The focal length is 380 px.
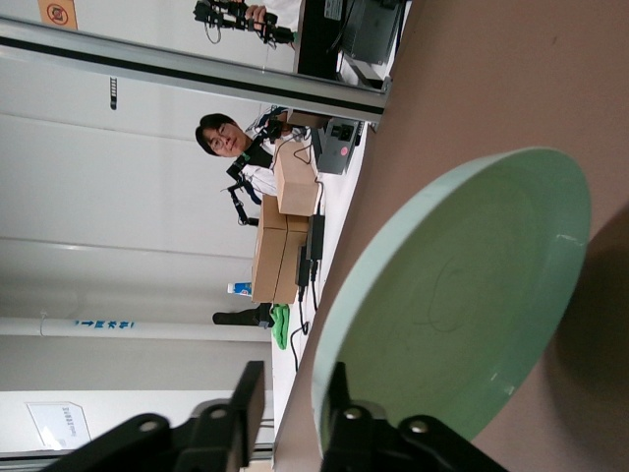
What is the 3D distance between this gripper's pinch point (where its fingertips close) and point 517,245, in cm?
13.2

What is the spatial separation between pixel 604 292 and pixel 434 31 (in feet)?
1.142

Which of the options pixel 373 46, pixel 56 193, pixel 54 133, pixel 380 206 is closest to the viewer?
pixel 380 206

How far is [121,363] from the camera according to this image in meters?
2.539

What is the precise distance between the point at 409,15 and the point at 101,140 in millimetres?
2188

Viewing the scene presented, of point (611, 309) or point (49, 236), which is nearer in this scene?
point (611, 309)

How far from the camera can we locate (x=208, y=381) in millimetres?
2572

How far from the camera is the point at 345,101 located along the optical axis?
549mm

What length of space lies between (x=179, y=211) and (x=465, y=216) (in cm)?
252.8

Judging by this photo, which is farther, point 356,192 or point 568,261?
point 356,192

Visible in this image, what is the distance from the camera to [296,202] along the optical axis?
995 millimetres

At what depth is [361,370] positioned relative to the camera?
172 millimetres

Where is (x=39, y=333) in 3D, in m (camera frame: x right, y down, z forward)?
(-1.881, 0.633, 2.555)

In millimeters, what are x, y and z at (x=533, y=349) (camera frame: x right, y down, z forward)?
(130, 66, 228)

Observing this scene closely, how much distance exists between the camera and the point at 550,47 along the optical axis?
26.3 centimetres

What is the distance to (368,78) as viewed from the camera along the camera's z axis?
0.597 metres

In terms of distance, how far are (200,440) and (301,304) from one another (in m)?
0.943

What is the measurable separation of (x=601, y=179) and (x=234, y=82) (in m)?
0.434

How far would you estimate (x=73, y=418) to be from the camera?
2494mm

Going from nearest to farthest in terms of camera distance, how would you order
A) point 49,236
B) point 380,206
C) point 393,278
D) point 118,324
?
point 393,278, point 380,206, point 49,236, point 118,324

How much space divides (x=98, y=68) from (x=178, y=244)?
2273 millimetres

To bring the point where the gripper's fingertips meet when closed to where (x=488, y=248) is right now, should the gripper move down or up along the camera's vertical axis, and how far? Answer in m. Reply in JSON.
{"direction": "up", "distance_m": 0.058}

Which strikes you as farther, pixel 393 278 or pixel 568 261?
pixel 568 261

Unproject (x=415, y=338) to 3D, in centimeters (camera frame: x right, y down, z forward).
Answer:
(4.9, 4.9, 19.1)

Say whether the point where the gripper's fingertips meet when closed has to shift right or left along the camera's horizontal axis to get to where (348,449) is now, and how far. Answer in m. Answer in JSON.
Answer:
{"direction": "right", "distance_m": 0.018}

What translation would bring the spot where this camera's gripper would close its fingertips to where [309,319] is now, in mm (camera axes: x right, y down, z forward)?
(-10, 131, 769)

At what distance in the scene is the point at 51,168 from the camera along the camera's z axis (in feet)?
7.375
